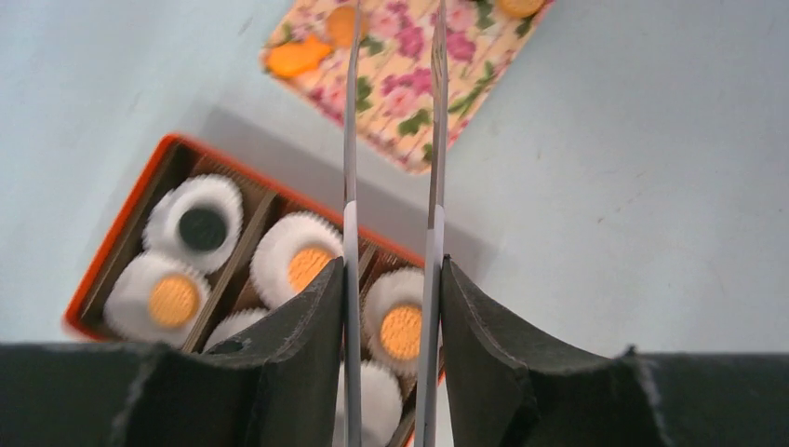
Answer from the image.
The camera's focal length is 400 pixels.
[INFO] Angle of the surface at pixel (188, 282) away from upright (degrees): 89
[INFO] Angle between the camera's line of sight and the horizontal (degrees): 86
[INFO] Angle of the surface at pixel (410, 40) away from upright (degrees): 89
